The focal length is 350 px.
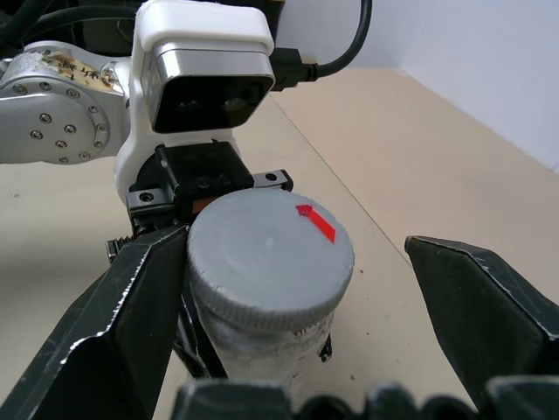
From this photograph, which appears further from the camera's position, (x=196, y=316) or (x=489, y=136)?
(x=489, y=136)

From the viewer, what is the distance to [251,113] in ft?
0.47

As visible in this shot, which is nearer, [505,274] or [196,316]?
[505,274]

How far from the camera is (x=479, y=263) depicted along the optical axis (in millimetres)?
72

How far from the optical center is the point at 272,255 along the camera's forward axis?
94 mm

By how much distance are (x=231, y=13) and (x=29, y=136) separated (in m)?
0.13

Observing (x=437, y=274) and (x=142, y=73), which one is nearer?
(x=437, y=274)

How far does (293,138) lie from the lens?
19.05 inches

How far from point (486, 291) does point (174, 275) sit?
0.07 m

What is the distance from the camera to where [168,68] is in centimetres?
10.4

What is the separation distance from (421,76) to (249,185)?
0.76 metres

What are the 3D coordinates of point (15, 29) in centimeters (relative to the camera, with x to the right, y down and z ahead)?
(-10.2, -7.1, 13.6)

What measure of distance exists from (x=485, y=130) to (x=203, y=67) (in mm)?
726

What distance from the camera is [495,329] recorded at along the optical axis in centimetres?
6.6

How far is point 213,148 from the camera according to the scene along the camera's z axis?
0.501 ft

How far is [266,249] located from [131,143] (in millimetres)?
92

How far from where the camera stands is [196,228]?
0.10 metres

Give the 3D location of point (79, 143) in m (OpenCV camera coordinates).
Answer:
(-0.106, -0.035, 0.189)

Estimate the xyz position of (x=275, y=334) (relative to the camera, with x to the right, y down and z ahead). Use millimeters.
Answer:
(1, 31, 85)

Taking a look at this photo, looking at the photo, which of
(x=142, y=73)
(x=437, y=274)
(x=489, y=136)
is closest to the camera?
(x=437, y=274)

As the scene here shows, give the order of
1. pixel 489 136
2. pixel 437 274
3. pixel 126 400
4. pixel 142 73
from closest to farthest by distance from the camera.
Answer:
pixel 126 400, pixel 437 274, pixel 142 73, pixel 489 136

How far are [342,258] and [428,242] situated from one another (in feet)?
0.08

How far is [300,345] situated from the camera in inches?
3.56
